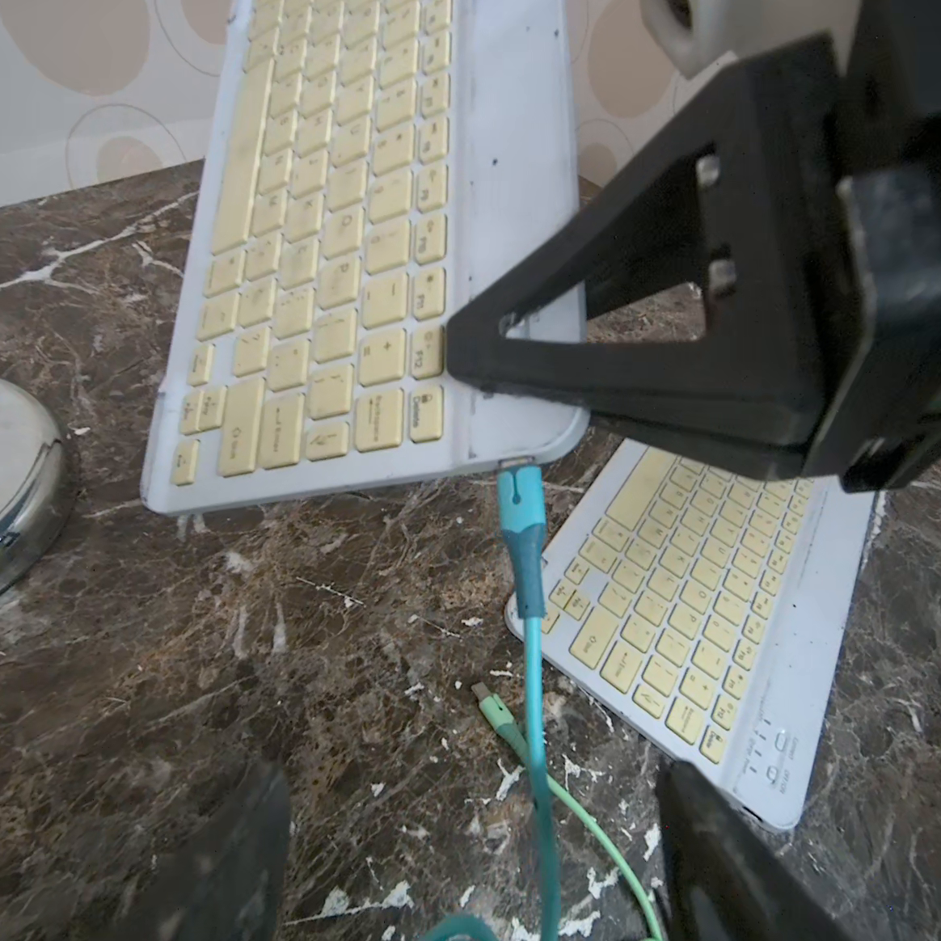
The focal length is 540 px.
* **the keyboard seen at 388,176 L-R distance from jaws:** 0.025m to the left
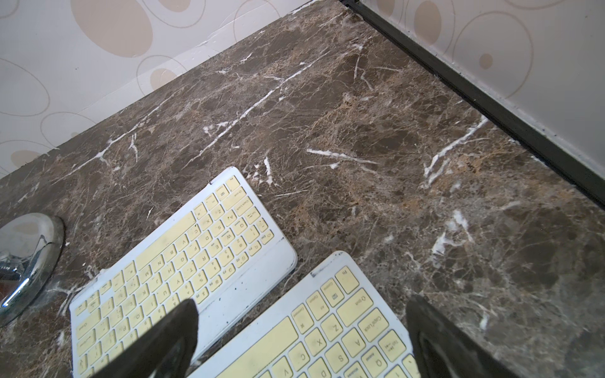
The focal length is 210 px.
* **the white keyboard seen at 217,255 L-R distance from jaws:** 0.092m to the left
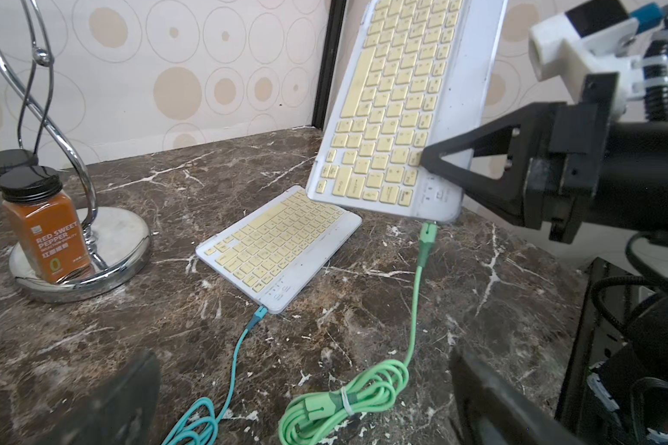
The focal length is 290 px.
* **the orange spice bottle L-R distance from jaws:** 0.242m to the left
